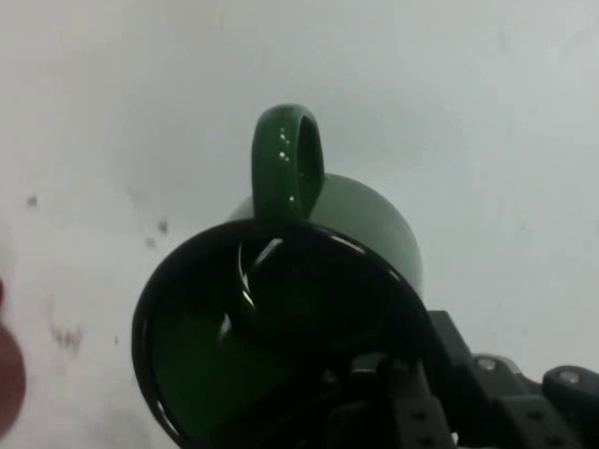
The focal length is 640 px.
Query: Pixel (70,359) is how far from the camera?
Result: 388 millimetres.
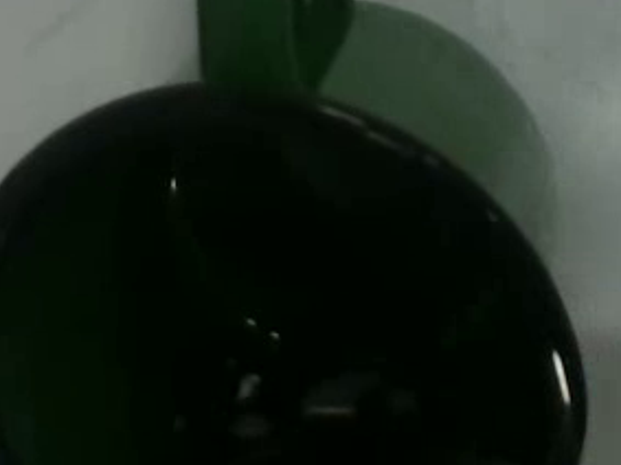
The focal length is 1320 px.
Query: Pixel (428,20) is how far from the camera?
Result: 251 millimetres.
